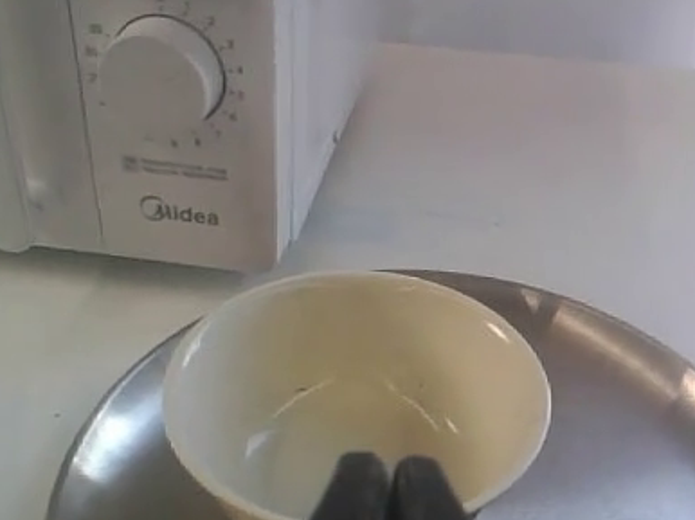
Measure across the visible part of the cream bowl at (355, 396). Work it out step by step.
Physical size ≈ 12.6 cm
Edge pixels: (172, 443), (538, 357)
Apparent size = √((538 − 172)² + (443 − 357)²) = 376 px
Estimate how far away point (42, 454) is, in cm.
34.3
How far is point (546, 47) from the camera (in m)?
0.80
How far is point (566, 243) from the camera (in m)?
0.49
